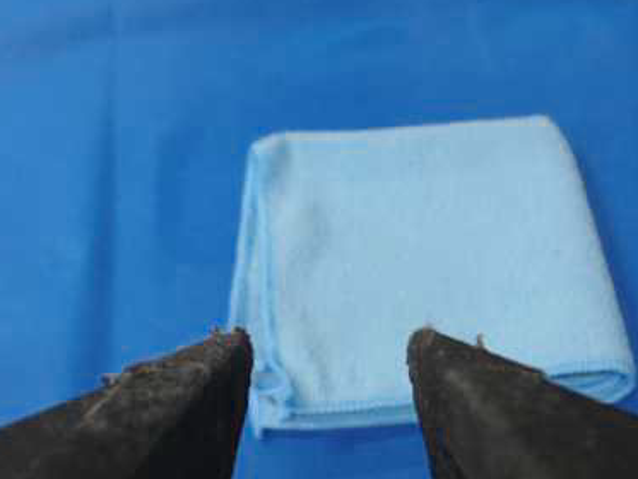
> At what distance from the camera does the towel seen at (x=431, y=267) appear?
The towel seen at (x=431, y=267) has a depth from the camera of 445 mm.
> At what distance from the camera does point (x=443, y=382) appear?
Point (x=443, y=382) has a depth from the camera of 127 mm.
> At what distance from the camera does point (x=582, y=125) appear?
Point (x=582, y=125) has a depth from the camera of 525 mm.
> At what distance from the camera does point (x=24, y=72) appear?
Point (x=24, y=72) has a depth from the camera of 582 mm.
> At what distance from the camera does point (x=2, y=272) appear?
Point (x=2, y=272) has a depth from the camera of 481 mm.
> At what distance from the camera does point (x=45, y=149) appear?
Point (x=45, y=149) has a depth from the camera of 537 mm.
